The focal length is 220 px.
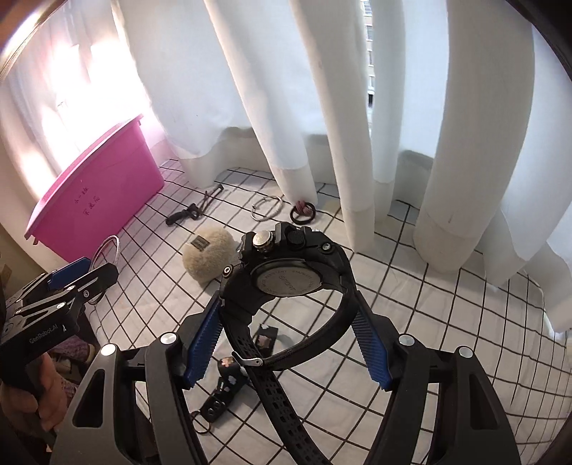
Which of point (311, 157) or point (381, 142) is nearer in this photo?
point (381, 142)

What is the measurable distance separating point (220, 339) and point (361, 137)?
244mm

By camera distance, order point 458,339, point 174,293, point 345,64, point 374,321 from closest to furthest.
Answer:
point 374,321, point 345,64, point 458,339, point 174,293

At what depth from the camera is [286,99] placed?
203mm

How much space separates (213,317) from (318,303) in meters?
0.155

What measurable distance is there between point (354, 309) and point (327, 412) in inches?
5.76

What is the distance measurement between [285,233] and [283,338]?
156mm

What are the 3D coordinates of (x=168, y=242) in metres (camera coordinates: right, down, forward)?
(-0.199, -0.004, 0.333)

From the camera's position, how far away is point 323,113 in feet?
0.508

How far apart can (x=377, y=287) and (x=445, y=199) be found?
122mm

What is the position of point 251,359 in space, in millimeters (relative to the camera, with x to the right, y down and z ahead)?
(-17, 56, 95)

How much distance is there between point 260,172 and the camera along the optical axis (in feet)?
1.303

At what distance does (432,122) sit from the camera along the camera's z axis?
0.187 meters

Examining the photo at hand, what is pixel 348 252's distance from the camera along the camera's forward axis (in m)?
0.263

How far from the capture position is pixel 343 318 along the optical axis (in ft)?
0.304

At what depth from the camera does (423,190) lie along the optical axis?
0.836ft

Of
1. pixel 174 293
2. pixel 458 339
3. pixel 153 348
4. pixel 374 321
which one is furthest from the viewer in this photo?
pixel 174 293

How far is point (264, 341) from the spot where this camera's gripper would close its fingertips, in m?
0.091

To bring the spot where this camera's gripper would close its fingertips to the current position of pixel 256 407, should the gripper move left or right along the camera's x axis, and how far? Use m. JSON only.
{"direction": "left", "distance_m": 0.032}

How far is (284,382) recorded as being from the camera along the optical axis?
18.8 cm

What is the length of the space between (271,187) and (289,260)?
28.1cm

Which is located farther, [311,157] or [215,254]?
[311,157]

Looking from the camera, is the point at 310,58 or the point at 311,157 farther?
the point at 311,157

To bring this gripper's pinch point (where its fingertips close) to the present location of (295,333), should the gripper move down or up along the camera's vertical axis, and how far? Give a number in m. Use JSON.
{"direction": "down", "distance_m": 0.057}

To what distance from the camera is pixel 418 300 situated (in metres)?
0.209

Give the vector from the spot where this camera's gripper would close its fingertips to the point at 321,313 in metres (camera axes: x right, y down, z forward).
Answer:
(0.036, 0.037, 0.096)

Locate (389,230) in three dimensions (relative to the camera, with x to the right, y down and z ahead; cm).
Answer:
(13.6, -1.8, 27.0)
